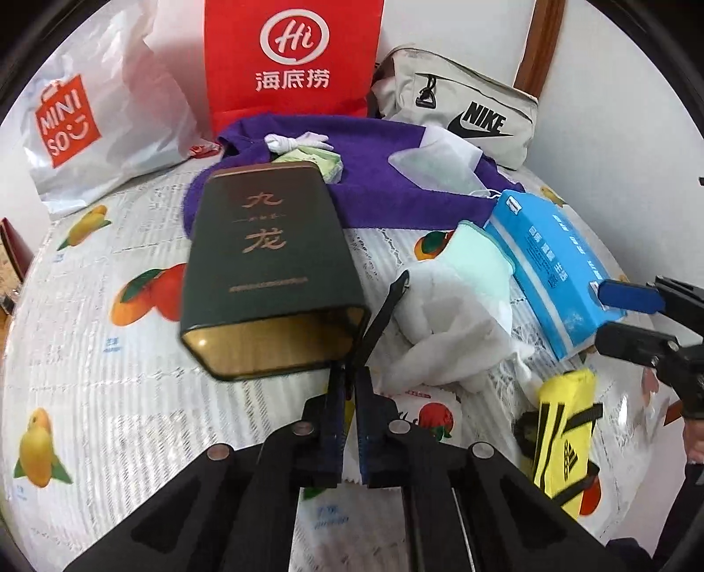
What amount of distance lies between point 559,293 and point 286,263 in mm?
203

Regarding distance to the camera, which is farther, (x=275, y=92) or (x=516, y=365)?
(x=275, y=92)

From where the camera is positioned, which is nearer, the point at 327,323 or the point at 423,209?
the point at 327,323

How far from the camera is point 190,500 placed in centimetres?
4.9

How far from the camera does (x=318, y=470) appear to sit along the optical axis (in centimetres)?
6.7

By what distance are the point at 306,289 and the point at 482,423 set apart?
0.431 feet

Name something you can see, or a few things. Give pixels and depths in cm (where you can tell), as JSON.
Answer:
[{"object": "thin black strap", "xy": [383, 315]}, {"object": "dark green rectangular tin", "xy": [268, 260], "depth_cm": 10.8}]

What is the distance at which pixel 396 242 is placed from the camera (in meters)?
0.219

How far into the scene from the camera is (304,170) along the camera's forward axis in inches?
6.08

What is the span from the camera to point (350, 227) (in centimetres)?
22.0

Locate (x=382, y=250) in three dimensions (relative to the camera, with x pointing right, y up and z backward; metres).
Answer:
(0.028, 0.044, -0.211)

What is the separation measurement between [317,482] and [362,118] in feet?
1.328

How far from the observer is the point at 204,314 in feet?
0.300

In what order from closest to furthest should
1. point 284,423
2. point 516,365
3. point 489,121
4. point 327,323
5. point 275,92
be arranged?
point 327,323, point 284,423, point 516,365, point 275,92, point 489,121

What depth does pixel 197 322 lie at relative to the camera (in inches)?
3.54

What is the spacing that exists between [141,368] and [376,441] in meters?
0.148

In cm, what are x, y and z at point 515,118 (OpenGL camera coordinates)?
(31.1, 34.8, -33.6)

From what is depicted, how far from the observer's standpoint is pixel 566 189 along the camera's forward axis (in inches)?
18.61
